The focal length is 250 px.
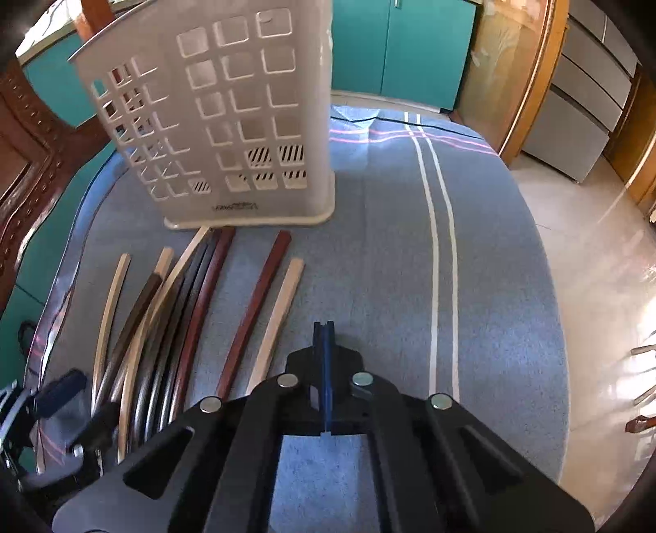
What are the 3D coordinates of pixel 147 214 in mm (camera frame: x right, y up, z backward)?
(-155, 46, -178)

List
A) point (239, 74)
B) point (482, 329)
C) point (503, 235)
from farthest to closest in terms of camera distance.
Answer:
point (503, 235), point (482, 329), point (239, 74)

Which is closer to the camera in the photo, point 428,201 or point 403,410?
point 403,410

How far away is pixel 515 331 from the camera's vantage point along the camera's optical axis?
0.115m

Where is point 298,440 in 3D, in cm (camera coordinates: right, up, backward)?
(-1.2, -8.3, -9.9)

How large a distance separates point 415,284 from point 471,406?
0.258ft

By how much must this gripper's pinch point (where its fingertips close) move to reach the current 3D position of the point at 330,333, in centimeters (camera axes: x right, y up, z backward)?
(0.2, 0.6, 1.6)

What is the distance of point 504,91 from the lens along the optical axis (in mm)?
600

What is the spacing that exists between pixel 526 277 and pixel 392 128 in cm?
18.3

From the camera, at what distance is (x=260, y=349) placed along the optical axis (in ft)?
0.403

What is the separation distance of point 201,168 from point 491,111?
1.144 m

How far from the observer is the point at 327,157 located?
0.134m

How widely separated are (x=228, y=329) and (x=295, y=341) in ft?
0.131

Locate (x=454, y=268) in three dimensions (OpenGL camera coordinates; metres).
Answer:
(0.081, -0.001, -0.143)

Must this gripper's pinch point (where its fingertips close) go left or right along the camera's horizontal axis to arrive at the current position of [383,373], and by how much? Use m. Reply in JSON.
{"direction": "right", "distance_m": 0.028}

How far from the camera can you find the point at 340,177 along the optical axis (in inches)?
7.47

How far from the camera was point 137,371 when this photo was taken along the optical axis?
11.6 cm

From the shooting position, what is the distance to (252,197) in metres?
0.152

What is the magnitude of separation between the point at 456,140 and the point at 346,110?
4.80 inches

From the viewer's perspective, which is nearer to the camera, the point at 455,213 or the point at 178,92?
the point at 178,92

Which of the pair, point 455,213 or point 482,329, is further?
point 455,213

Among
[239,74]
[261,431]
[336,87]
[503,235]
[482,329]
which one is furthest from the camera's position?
[336,87]

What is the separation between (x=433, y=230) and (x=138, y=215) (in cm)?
24.0

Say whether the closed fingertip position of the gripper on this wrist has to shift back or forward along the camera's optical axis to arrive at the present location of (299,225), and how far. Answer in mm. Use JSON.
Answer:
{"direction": "forward", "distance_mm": 40}

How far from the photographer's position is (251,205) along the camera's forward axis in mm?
158

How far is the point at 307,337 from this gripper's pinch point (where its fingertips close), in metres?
0.010

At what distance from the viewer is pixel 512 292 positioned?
127 millimetres
